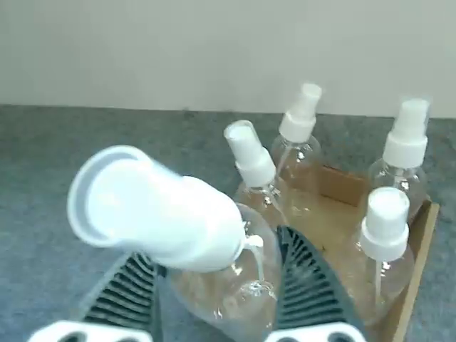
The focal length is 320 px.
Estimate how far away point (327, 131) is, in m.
0.376
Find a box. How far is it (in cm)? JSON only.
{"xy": [343, 190], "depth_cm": 29.9}
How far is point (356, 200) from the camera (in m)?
0.298
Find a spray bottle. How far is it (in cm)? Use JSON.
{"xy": [295, 151], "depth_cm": 24.3}
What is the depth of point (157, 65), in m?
0.406
